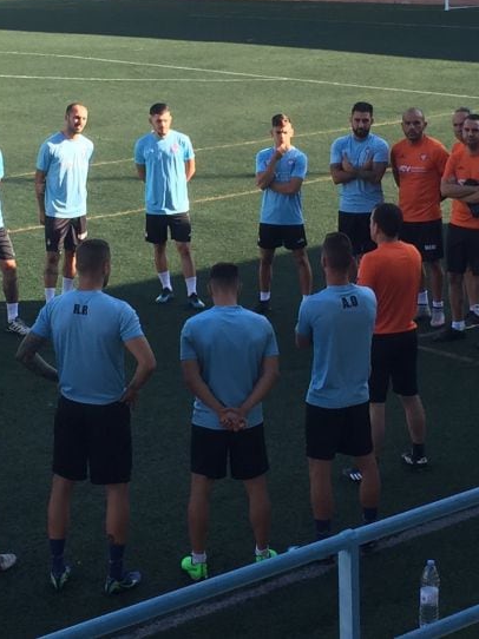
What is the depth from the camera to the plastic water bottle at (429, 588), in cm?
647.3
